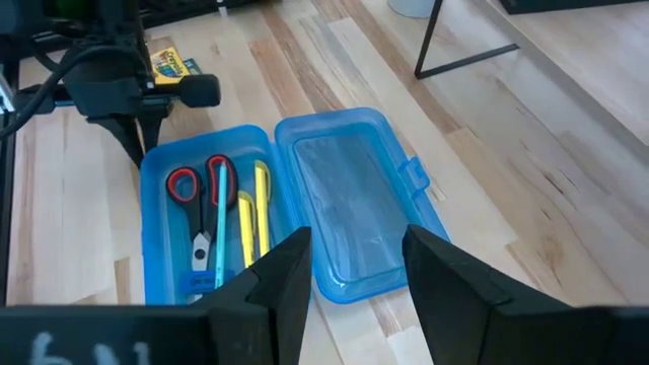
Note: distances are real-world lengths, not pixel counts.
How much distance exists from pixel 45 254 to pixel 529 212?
51.5 cm

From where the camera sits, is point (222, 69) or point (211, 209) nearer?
point (211, 209)

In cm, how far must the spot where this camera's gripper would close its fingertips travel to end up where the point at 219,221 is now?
26.3

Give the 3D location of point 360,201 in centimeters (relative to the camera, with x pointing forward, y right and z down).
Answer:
(37.0, 3.8, 1.7)

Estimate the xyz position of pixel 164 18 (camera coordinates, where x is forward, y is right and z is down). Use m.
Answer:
(0.539, -0.265, -0.275)

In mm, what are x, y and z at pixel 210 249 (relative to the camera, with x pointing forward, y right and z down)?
(336, -118, 65)

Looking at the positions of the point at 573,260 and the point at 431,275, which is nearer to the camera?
the point at 431,275

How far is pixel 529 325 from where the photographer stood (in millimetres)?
49

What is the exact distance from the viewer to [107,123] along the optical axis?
1.049 ft

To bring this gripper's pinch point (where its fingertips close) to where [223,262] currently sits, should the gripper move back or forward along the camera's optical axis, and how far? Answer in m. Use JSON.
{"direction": "forward", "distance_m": 0.215}

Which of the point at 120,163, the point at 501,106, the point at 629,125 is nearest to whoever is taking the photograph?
the point at 629,125

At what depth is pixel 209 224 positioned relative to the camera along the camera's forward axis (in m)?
0.345

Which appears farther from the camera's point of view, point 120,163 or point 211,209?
point 120,163

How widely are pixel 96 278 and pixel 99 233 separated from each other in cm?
5.0

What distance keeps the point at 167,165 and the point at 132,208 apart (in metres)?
0.060

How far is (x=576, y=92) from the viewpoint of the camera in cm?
26.0

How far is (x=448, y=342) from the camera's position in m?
0.075

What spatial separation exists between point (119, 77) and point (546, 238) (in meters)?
0.442

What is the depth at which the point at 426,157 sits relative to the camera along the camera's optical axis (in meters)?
0.402

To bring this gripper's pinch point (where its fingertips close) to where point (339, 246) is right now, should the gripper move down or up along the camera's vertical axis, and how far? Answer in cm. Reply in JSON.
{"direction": "down", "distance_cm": 4.4}

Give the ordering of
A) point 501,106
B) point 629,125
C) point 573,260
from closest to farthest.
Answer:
point 629,125 → point 573,260 → point 501,106

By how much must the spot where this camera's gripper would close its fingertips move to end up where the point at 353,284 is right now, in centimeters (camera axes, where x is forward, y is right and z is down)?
(20.7, 1.5, 7.5)

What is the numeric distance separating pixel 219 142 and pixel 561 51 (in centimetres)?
34.0

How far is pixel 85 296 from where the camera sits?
31.5 centimetres

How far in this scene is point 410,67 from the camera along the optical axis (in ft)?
1.592

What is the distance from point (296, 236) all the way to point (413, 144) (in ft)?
1.132

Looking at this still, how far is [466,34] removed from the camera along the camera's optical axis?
52.2cm
